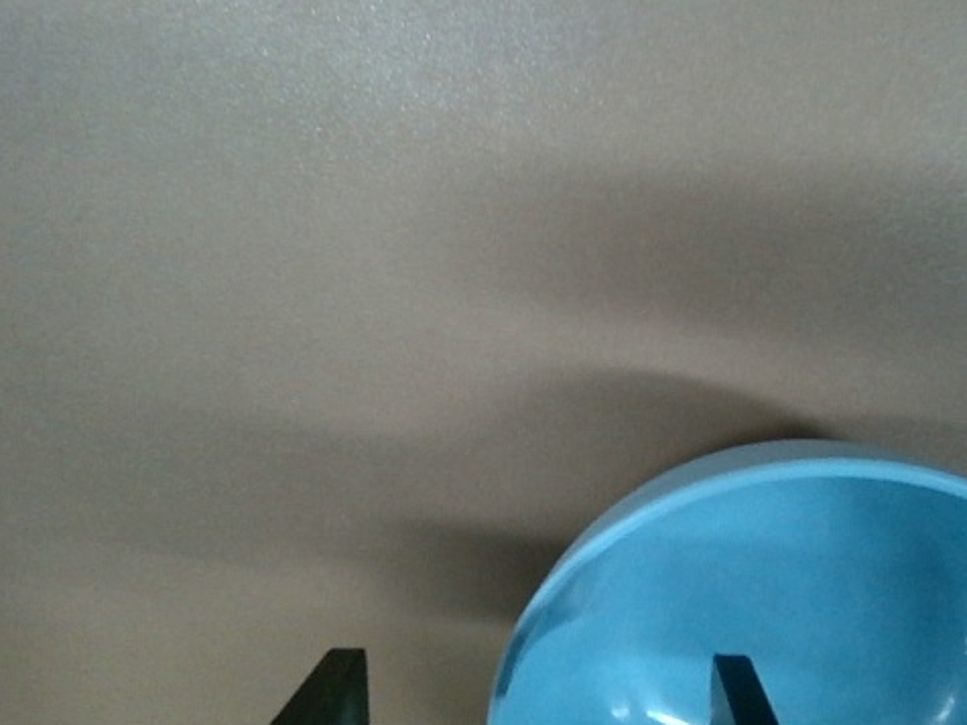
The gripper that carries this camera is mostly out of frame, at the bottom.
[request] how far ahead of the gripper tips is the blue bowl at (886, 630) along its axis
(1) 19 millimeters (2) 41 millimeters
[reply] (2) 41 millimeters
[request] gripper to the blue bowl: go left or go right?
(1) right (2) left
[reply] (1) right
